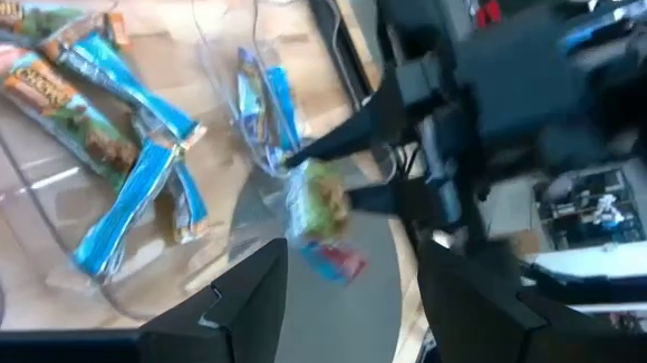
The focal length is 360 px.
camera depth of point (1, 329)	8.6 inches
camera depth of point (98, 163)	10.9 inches
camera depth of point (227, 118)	16.5 inches
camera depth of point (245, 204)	16.0 inches
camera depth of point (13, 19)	9.7 inches
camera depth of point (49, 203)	10.1 inches
